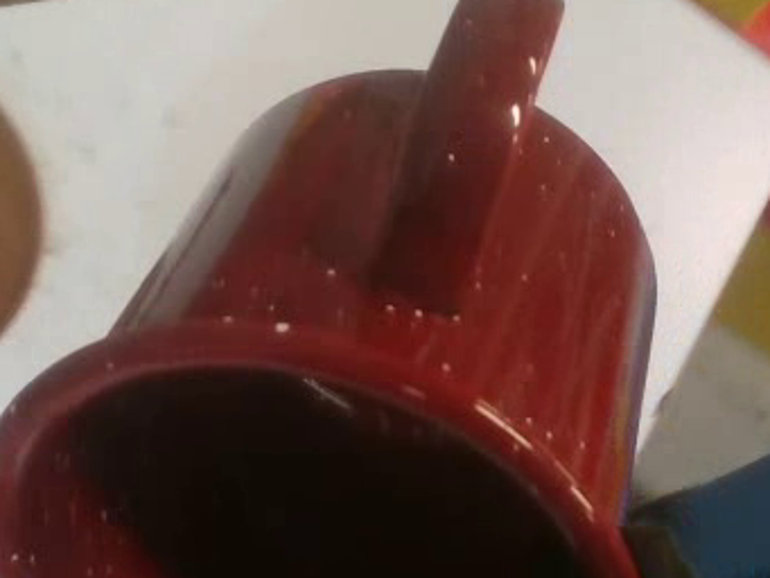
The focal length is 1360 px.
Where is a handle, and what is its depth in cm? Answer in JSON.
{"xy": [484, 75], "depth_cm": 15.5}
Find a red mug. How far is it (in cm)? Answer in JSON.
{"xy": [328, 459], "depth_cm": 23.3}
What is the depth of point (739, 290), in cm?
124.1
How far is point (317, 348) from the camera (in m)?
0.150
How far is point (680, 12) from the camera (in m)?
0.603
